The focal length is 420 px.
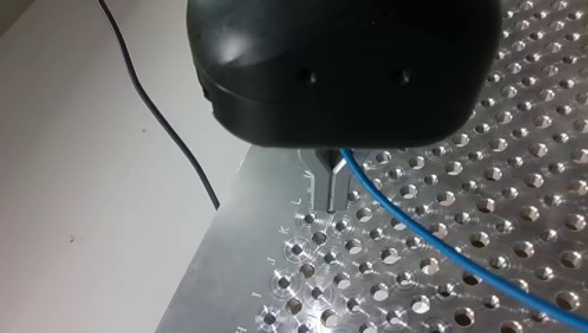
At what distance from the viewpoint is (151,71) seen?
1.572m

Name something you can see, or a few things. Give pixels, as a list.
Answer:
- blue cable [443,243]

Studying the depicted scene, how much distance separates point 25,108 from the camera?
5.461 ft

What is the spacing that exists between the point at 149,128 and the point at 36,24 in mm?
1158

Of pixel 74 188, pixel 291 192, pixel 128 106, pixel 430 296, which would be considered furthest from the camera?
pixel 128 106

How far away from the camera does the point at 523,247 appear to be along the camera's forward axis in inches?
8.21

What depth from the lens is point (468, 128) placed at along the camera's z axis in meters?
0.249

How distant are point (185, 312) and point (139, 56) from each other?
1613mm

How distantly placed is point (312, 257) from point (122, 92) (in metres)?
1.496

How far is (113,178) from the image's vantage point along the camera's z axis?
1315 mm

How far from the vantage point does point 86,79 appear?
1.644 meters

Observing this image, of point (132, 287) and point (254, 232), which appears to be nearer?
point (254, 232)

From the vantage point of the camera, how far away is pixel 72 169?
1.388m

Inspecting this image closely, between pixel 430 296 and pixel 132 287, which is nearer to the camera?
pixel 430 296

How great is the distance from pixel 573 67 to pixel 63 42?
6.800 feet

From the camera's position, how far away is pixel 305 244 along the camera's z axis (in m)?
0.238

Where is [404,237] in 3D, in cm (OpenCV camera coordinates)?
(5.6, 3.1, 22.5)

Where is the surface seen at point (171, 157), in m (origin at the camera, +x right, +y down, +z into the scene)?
(-0.391, -0.068, 1.295)
